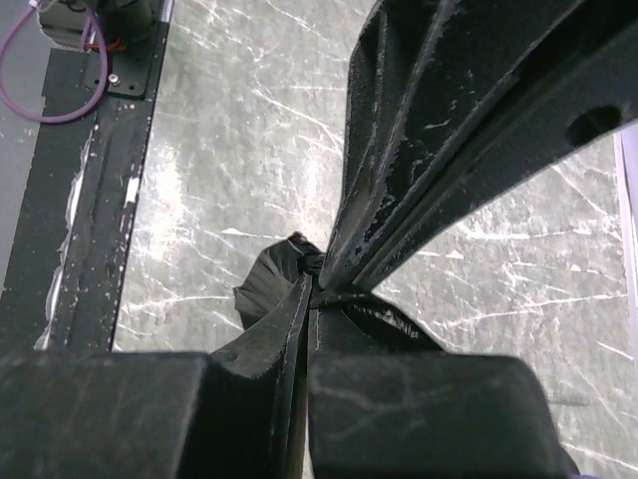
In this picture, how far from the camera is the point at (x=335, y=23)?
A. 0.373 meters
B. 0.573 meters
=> B
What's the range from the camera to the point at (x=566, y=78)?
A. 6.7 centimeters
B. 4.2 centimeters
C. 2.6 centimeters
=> A
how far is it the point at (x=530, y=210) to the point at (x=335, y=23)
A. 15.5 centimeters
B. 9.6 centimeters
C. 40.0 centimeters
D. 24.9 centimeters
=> C
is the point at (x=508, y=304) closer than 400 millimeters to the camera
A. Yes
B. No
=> B
